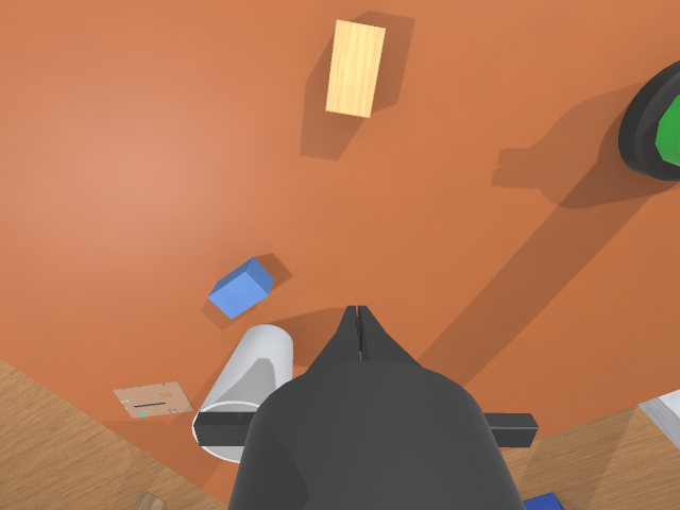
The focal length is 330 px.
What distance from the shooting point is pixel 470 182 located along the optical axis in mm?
285

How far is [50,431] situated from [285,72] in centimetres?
198.9

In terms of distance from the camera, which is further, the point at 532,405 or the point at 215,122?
the point at 532,405

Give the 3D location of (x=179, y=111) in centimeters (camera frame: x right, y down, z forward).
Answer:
(-12.8, -11.5, 26.1)

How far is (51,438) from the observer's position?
4.898 ft

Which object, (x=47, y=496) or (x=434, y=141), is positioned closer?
(x=434, y=141)

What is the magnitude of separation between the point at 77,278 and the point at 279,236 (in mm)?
217

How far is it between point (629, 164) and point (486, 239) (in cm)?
12.5

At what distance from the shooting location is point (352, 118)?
0.263 metres

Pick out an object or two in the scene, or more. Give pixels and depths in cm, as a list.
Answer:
- block [241, 288]: 30.3 cm
- card [154, 400]: 41.4 cm
- cup [250, 378]: 28.0 cm

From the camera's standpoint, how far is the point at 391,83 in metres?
0.251

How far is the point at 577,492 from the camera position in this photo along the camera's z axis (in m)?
1.652

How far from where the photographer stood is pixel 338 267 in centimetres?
32.5

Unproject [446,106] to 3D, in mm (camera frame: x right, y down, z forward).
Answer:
(84, -117, 258)

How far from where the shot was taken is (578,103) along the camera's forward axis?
0.256 metres

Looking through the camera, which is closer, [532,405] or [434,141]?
[434,141]

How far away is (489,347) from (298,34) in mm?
358

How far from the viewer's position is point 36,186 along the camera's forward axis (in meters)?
0.290
